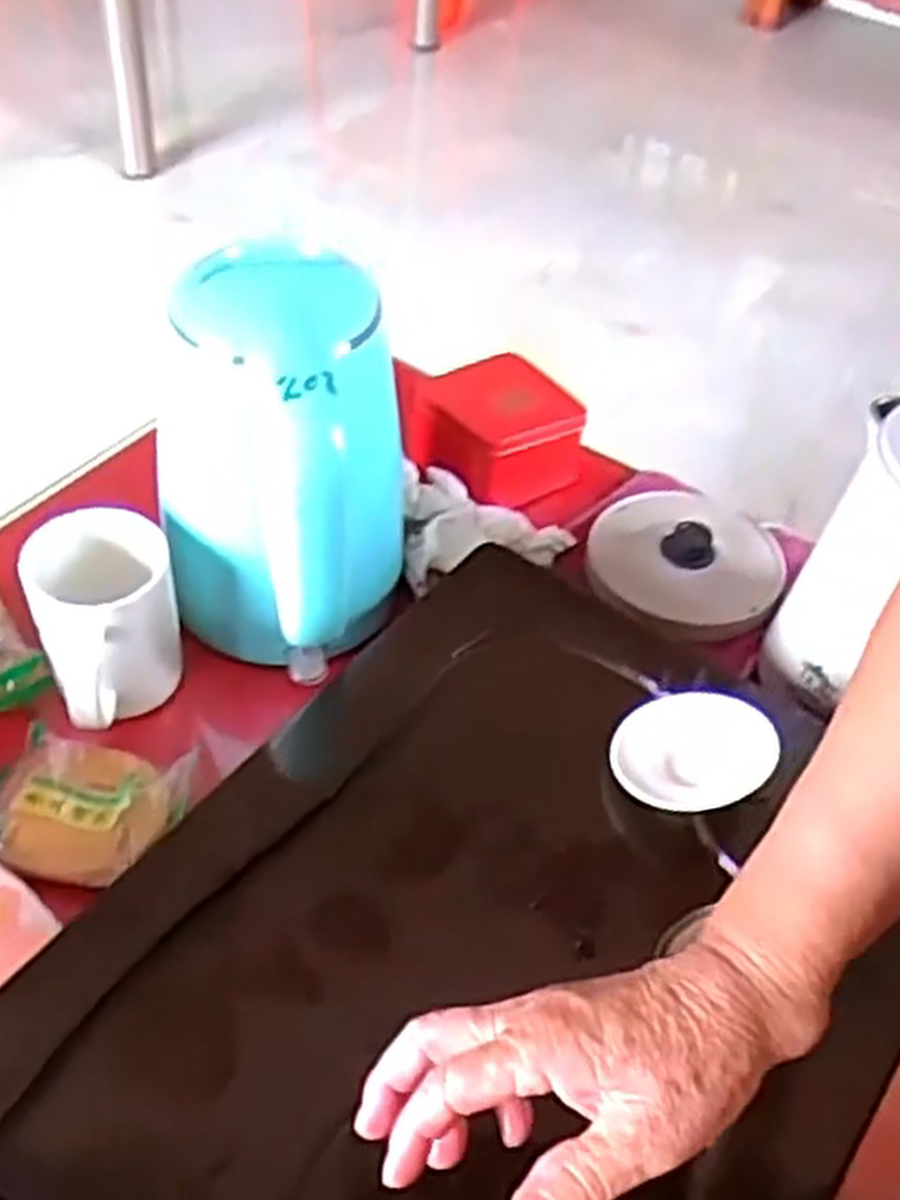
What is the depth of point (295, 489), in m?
0.576
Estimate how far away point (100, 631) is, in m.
0.612
